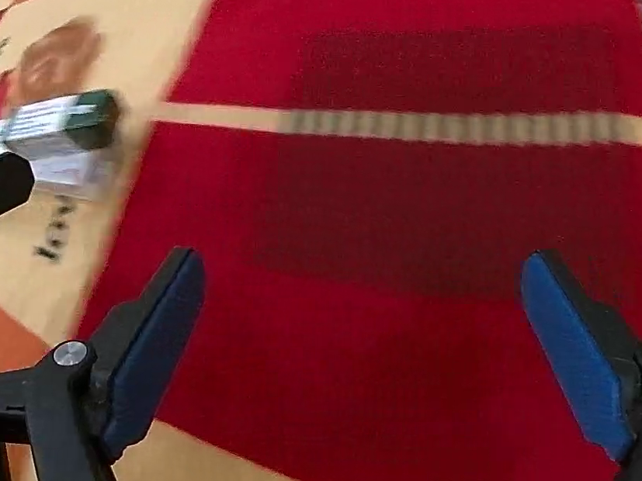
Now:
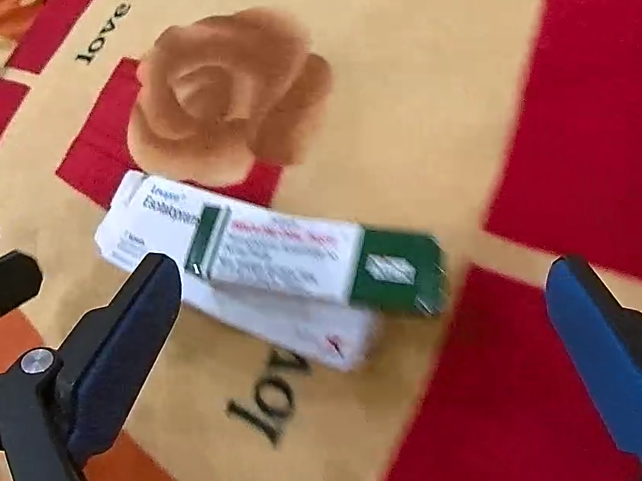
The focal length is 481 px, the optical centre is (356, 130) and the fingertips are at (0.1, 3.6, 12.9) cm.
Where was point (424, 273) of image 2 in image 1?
[97, 108]
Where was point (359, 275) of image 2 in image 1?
[67, 117]
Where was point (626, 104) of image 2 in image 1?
[265, 8]
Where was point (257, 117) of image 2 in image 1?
[65, 79]
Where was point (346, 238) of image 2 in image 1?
[66, 101]
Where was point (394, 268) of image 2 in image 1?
[85, 107]
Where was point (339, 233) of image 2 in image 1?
[64, 101]
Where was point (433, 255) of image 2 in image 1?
[103, 98]
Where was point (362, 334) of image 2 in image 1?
[87, 165]
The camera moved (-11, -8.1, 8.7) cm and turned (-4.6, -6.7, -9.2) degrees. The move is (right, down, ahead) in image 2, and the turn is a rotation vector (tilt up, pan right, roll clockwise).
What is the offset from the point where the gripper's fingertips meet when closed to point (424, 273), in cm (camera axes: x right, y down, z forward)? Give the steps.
Match in image 1: (97, 108)
Lens distortion: too large to triangulate
Depth ~ 12.1 cm
Right of the camera = (x - centre x) * depth / focal length = (424 - 356) * 12.1 / 481 = 1.7 cm
Down from the camera = (y - centre y) * depth / focal length = (273 - 130) * 12.1 / 481 = 3.6 cm
From the fingertips = (right, down, depth) - fingertips = (1.7, 3.6, 12.1) - (0.1, 3.6, 12.9) = (1.6, 0.0, -0.8) cm
Between the fingers? yes
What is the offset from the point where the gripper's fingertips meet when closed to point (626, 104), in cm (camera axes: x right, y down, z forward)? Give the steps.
Match in image 1: (265, 8)
Lens distortion: too large to triangulate
Depth ~ 16.1 cm
Right of the camera ~ 10.2 cm
Down from the camera ~ -1.0 cm
From the fingertips = (right, down, depth) - fingertips = (10.2, -1.0, 16.1) - (0.1, 3.6, 12.9) = (10.1, -4.6, 3.2) cm
Between the fingers? no
